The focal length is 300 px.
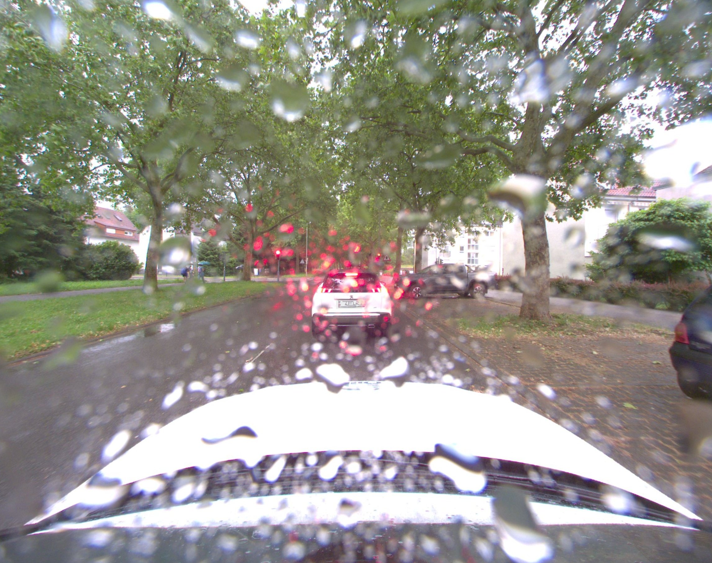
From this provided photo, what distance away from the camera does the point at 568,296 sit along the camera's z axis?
15548mm

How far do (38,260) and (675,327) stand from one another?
33.9m

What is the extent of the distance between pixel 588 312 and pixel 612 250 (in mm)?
7572

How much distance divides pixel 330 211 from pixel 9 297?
2141 cm

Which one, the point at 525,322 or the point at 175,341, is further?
the point at 525,322

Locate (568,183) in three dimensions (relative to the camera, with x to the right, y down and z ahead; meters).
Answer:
(7.49, -3.42, 10.51)

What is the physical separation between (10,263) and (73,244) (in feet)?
14.7

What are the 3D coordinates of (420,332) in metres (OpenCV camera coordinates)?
(1.31, 1.01, 6.17)

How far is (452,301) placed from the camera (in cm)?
1409

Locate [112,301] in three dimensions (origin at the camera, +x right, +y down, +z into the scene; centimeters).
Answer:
(-900, 71, 1101)

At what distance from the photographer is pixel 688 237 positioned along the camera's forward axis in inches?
484

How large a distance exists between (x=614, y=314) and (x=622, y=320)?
6.17ft

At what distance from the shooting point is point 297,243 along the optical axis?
177ft

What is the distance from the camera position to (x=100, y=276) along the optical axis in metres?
28.2

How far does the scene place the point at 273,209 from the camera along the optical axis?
35.4 meters

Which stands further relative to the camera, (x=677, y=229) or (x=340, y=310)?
(x=677, y=229)

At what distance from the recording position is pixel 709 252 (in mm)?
12434

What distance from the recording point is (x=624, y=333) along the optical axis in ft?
21.6

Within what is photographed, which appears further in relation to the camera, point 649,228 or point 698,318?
point 649,228

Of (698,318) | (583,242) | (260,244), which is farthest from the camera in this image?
(260,244)

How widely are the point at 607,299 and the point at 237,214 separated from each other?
2920 cm

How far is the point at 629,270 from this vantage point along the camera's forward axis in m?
14.9

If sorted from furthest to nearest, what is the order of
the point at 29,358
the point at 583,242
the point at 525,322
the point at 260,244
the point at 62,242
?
the point at 260,244 > the point at 62,242 > the point at 583,242 > the point at 525,322 > the point at 29,358
